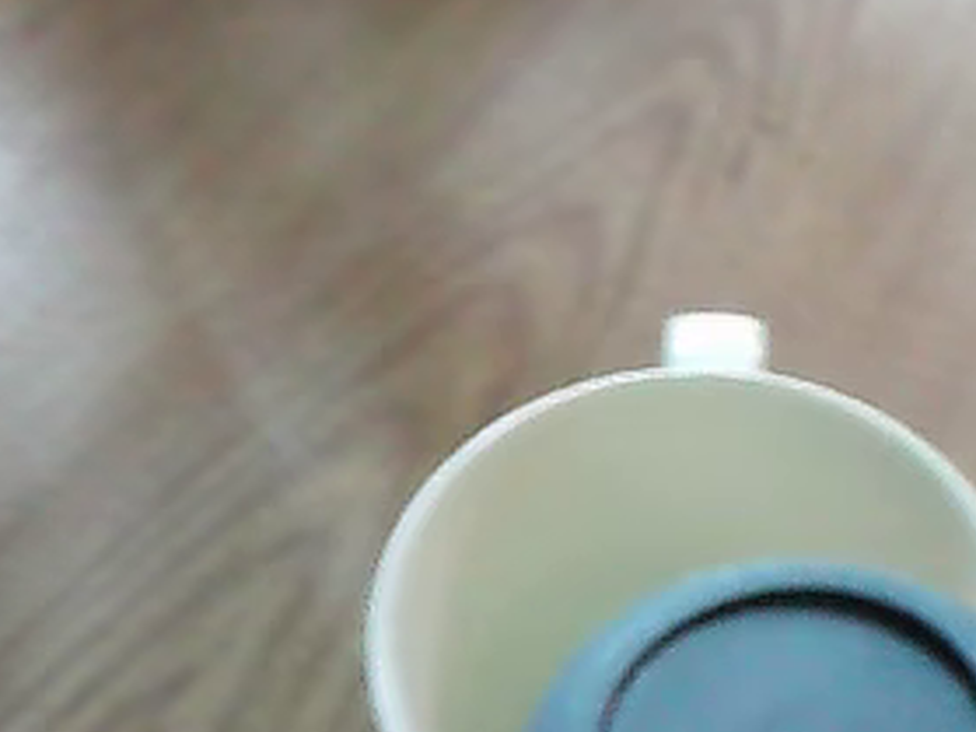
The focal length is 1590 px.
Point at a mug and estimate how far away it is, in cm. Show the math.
Location: (627, 485)
Opposite edges: (367, 675), (939, 456)
Span in pixels = √((939 - 367)² + (675 - 456)²) = 612 px
Real span ≈ 8.1 cm
Distance from the camera = focal length · real span / span in pixels = 1590 · 8.1 / 612 = 21.0 cm
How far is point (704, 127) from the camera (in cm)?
36.7
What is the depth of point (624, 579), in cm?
24.0
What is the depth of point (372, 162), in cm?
35.5
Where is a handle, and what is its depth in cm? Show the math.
Location: (729, 344)
Opposite edges: (662, 343), (767, 343)
Span in pixels = 767 - 662 = 105 px
Real span ≈ 1.6 cm
Distance from the camera = focal length · real span / span in pixels = 1590 · 1.6 / 105 = 24.2 cm
